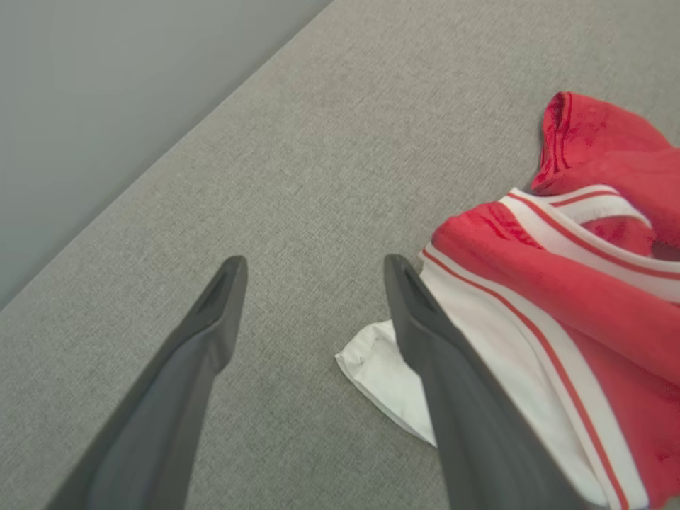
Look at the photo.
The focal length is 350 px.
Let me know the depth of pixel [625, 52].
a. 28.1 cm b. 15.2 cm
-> a
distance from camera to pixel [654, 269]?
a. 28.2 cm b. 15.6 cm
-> b
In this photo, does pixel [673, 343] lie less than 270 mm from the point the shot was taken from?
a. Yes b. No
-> a
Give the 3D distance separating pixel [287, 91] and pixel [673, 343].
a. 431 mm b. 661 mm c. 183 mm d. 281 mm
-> d
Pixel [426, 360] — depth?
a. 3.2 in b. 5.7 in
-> a
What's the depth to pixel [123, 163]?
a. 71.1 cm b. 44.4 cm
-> b
